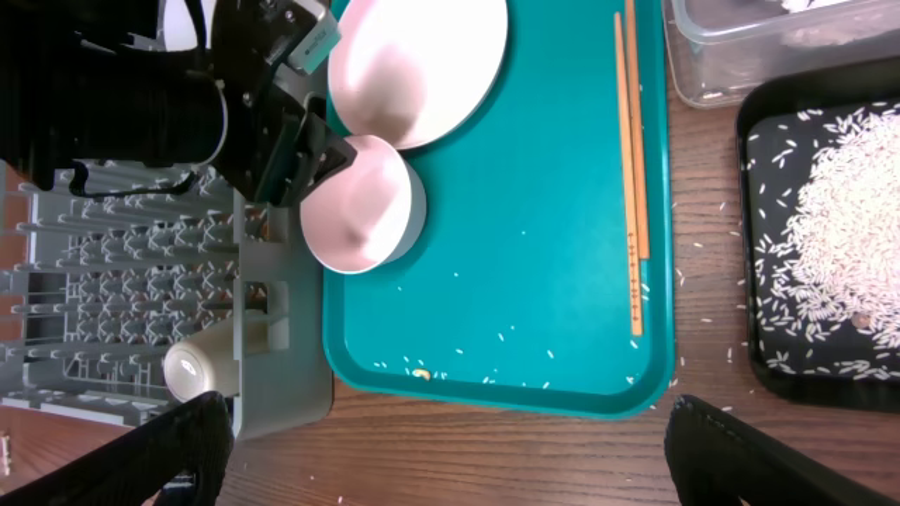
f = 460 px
Could you work out how far sideways the hand must move to line up with the teal tray at (504, 293)? Give it in centimetres. Leave out the unit. Use signs: + is left. -4.6
In the image seen by the wrist camera, must the arm shift upward or downward to aim at the black tray at (830, 89)? up
Say the depth of the black tray at (830, 89). Give it in centimetres. Leave out the unit. 26.7
Is the black tray at (830, 89) further left than the gripper is? Reply YES or NO. NO.
how far in front of the tool tip is the teal tray at (504, 293), along the approach
Give it in centimetres. Leave out the unit. 25.2
